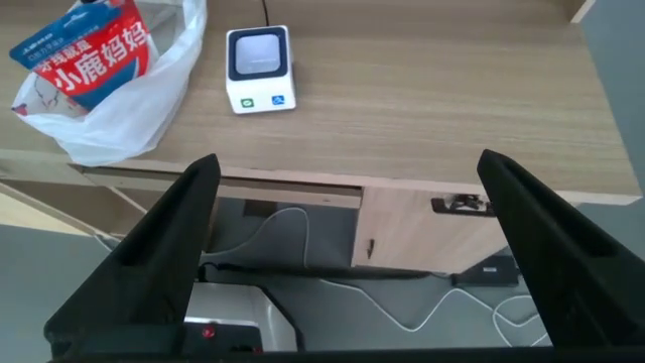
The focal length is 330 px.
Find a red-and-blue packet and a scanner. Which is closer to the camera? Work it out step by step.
Red-and-blue packet: pixel (89, 61), depth ≈ 40.1 cm
Scanner: pixel (262, 99), depth ≈ 45.9 cm
Depths: 40.1 < 45.9
Closer: red-and-blue packet
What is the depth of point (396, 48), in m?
0.530
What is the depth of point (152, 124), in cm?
46.3
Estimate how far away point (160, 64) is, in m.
0.458
